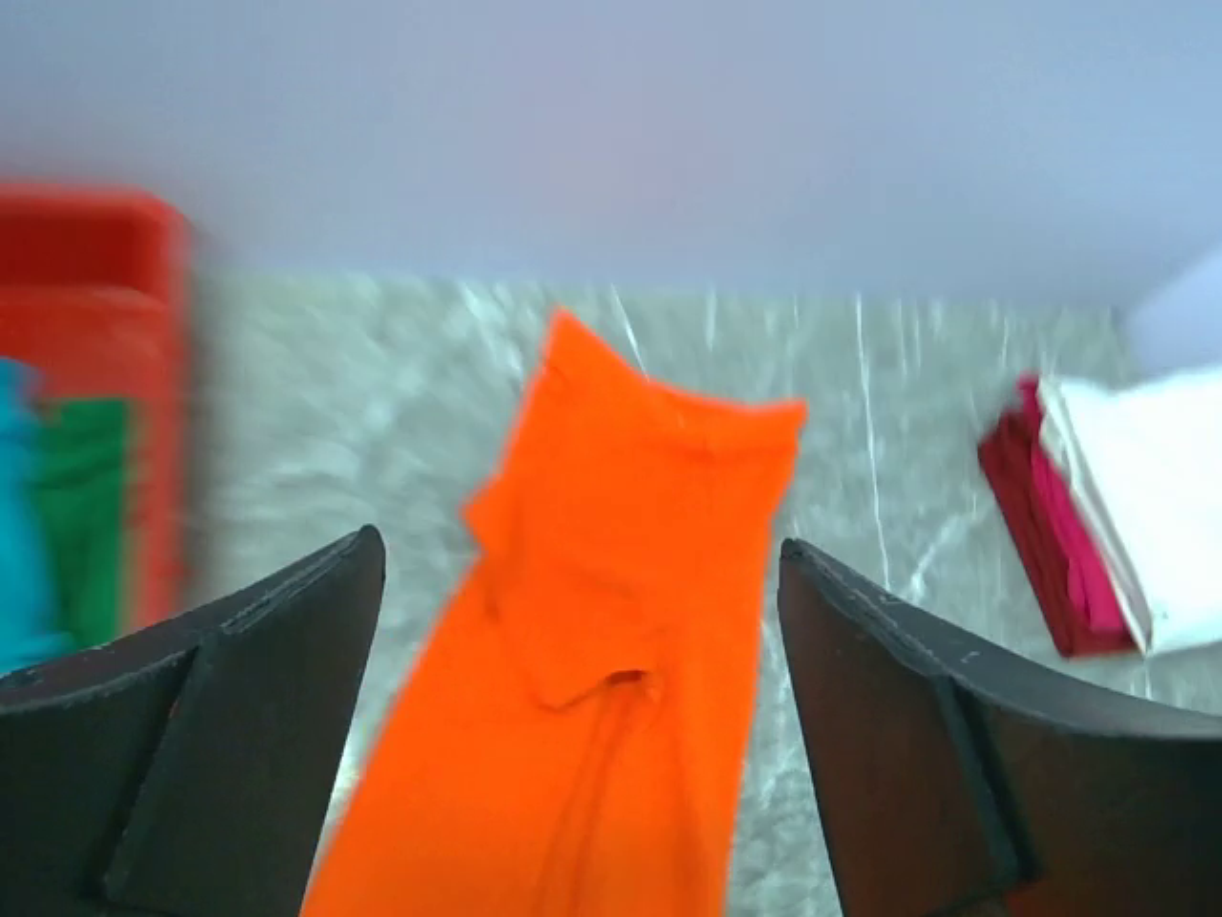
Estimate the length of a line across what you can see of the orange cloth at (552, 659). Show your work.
Physical span ≈ 20.7 cm
Edge pixels: (442, 617), (747, 734)
Apparent span = sqrt((747 - 442)^2 + (734 - 617)^2) = 327 px
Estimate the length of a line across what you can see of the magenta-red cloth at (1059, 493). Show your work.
Physical span ≈ 21.5 cm
Edge pixels: (1022, 377), (1103, 630)
Apparent span = sqrt((1103 - 1022)^2 + (630 - 377)^2) = 266 px
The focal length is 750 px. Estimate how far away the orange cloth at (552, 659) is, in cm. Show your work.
Distance from the camera = focal length * physical span / apparent span = 750 * 20.7 / 327 = 47.5 cm
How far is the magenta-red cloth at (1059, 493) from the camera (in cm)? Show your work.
Distance from the camera = focal length * physical span / apparent span = 750 * 21.5 / 266 = 60.6 cm
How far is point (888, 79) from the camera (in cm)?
47.7
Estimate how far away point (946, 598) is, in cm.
57.6
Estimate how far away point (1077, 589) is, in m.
0.579
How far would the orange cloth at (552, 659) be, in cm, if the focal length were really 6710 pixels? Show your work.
Distance from the camera = focal length * physical span / apparent span = 6710 * 20.7 / 327 = 424.8 cm
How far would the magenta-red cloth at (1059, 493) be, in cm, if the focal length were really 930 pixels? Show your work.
Distance from the camera = focal length * physical span / apparent span = 930 * 21.5 / 266 = 75.2 cm
